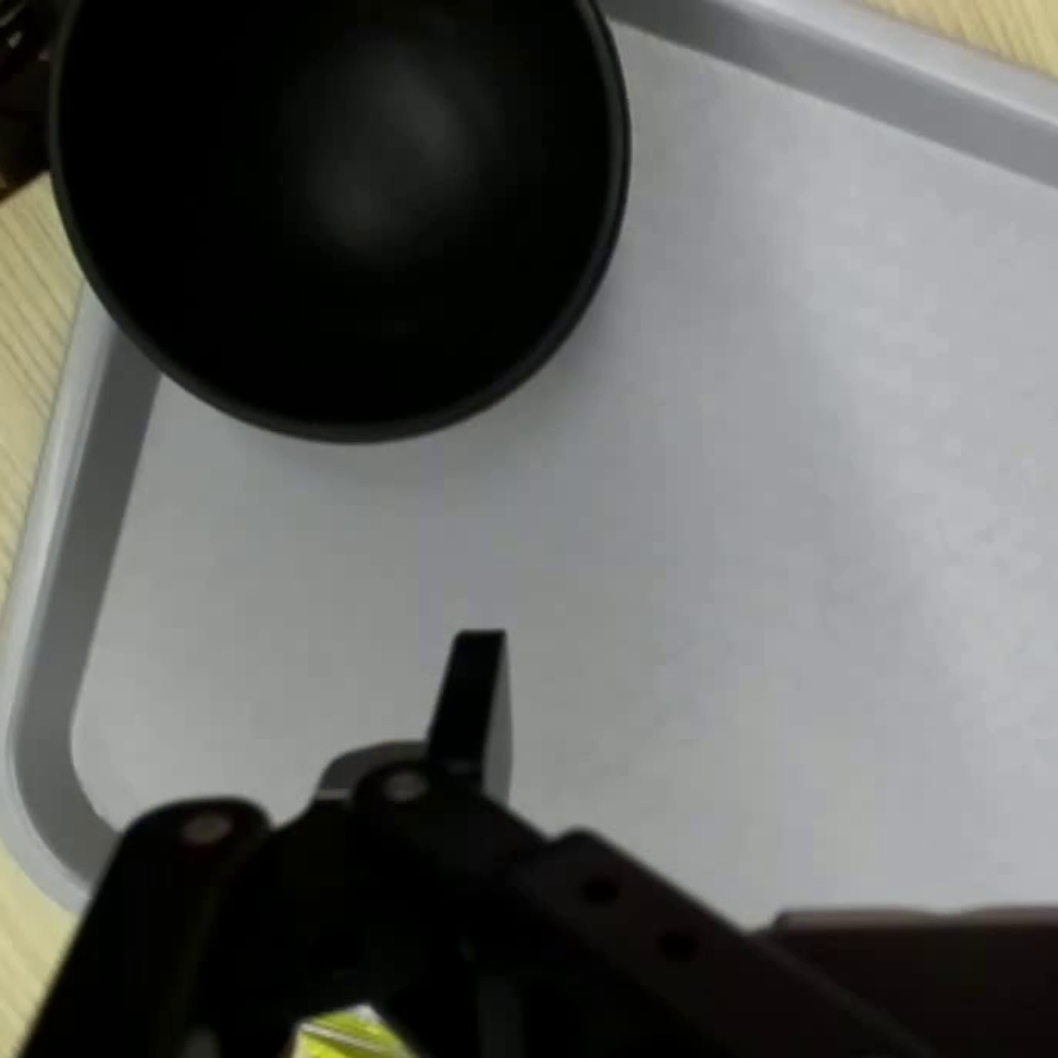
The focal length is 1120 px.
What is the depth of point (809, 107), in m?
0.288
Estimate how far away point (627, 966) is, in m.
0.081
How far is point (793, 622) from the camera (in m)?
0.320
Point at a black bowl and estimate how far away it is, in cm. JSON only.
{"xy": [345, 217], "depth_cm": 28.6}
